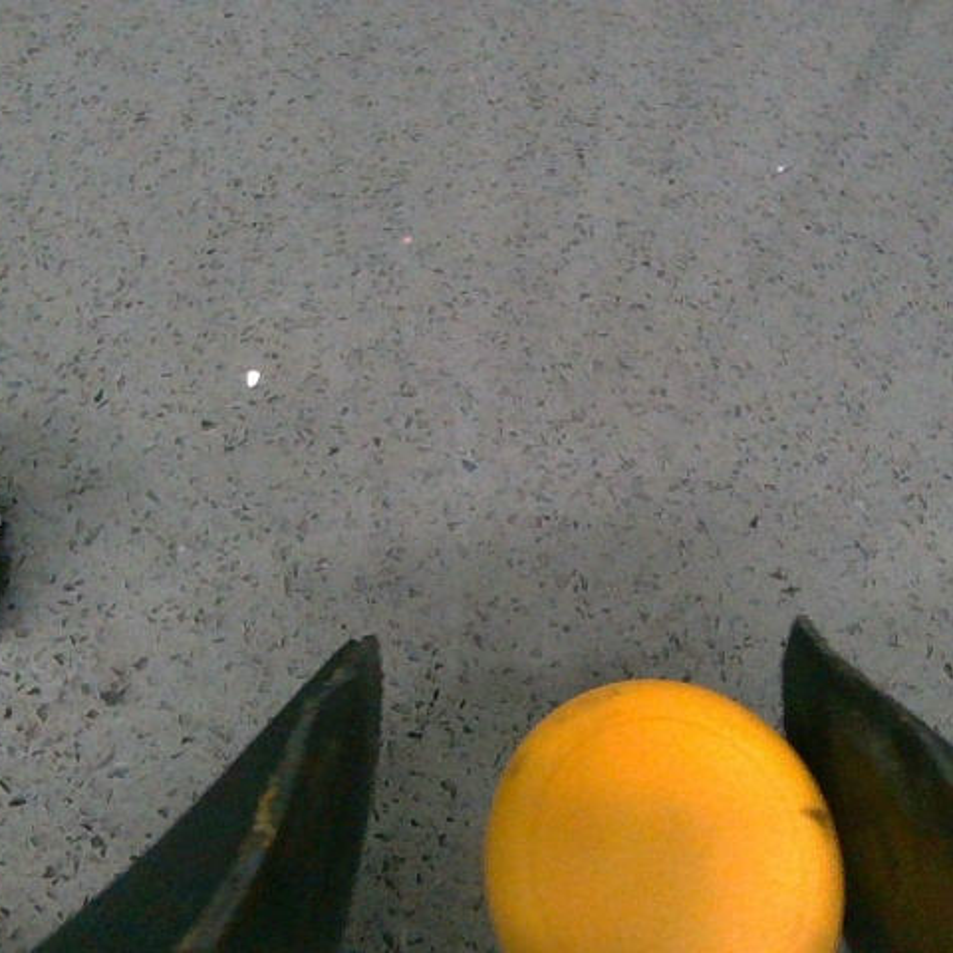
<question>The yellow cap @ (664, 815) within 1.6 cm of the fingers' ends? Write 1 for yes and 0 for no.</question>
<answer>0</answer>
